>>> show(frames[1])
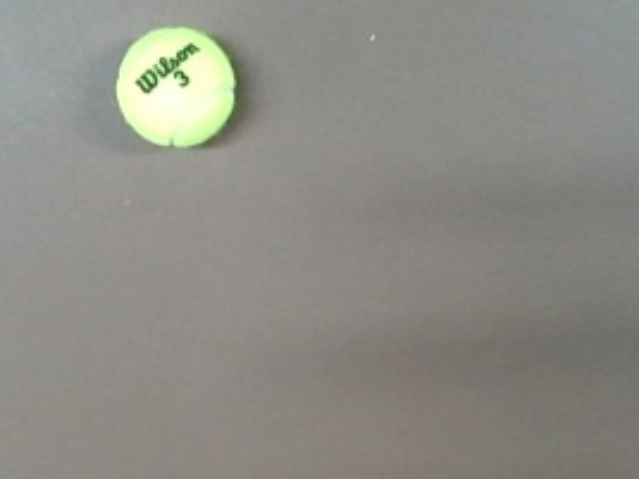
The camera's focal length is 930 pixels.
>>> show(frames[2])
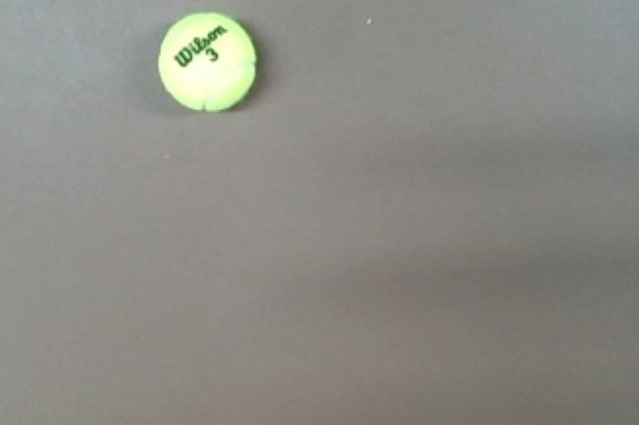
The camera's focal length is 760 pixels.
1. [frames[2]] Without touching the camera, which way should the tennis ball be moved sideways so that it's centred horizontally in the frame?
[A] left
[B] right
B
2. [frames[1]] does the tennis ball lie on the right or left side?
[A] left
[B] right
A
